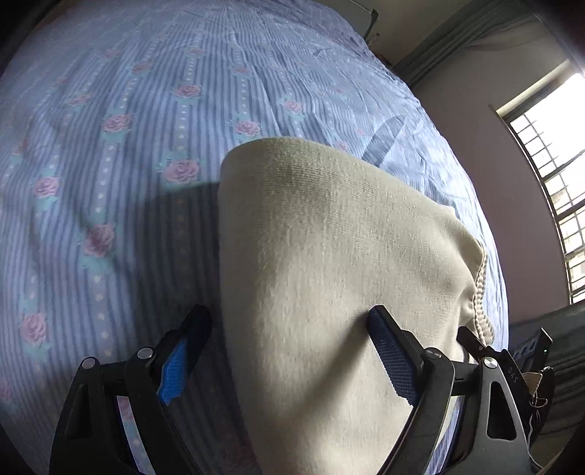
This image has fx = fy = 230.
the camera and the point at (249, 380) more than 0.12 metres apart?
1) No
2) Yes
1
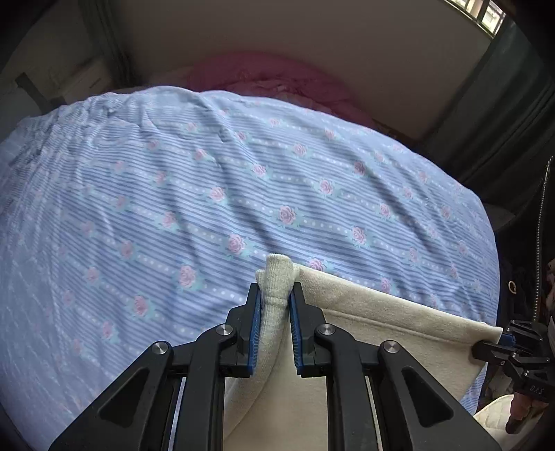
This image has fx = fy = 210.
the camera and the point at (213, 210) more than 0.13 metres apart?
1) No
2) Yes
2
